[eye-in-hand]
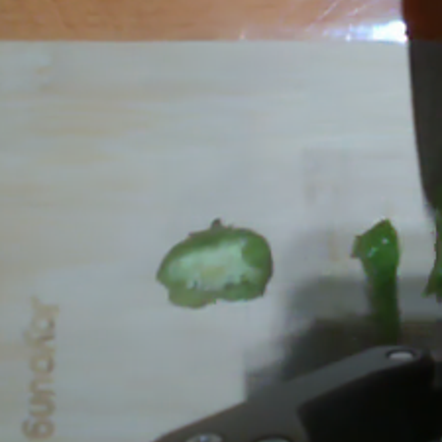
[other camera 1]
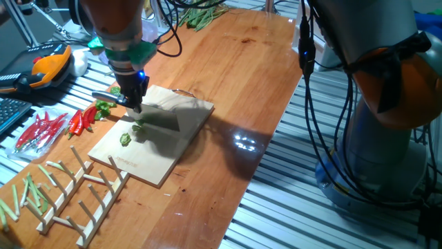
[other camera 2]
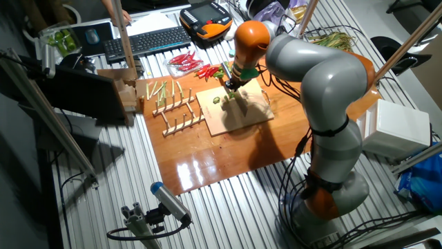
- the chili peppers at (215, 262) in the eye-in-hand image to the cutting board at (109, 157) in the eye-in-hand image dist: 5 centimetres.
